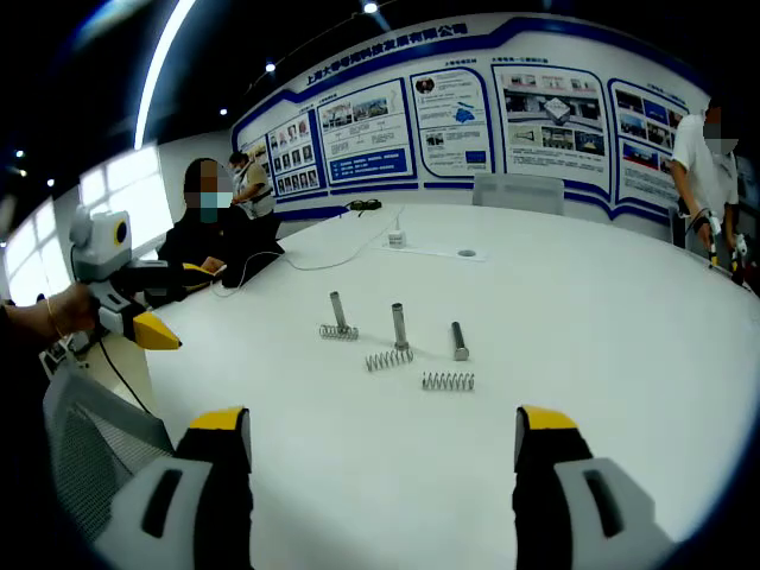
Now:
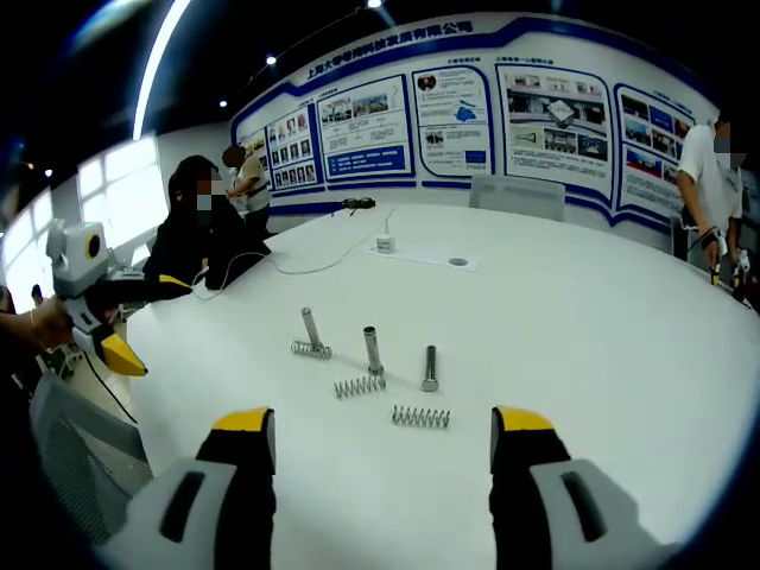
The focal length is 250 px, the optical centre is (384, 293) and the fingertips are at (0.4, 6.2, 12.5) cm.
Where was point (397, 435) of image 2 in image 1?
[427, 400]
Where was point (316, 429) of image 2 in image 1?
[349, 400]
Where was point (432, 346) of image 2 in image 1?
[456, 322]
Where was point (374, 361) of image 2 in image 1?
[401, 337]
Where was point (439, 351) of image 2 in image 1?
[459, 328]
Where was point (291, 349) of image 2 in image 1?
[318, 332]
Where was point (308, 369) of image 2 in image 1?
[335, 349]
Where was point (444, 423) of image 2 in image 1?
[471, 385]
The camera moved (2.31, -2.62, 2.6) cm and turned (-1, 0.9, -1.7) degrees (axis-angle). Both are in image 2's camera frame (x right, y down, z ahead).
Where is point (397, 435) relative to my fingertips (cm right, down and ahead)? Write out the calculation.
In image 1: (427, 400)
Lens distortion: too large to triangulate
Estimated depth: about 19.3 cm
Right of the camera: about 1.1 cm
Down from the camera: about 12.4 cm
From the fingertips = (right, down, depth) - fingertips = (1.1, 12.4, 19.3) - (0.4, 6.2, 12.5) = (0.7, 6.2, 6.8) cm
Between the fingers? no
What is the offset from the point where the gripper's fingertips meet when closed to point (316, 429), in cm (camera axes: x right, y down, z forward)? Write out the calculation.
In image 1: (349, 400)
Lens distortion: too large to triangulate
Estimated depth: about 20.2 cm
Right of the camera: about -6.4 cm
Down from the camera: about 12.6 cm
From the fingertips = (right, down, depth) - fingertips = (-6.4, 12.6, 20.2) - (0.4, 6.2, 12.5) = (-6.8, 6.4, 7.7) cm
Between the fingers? no
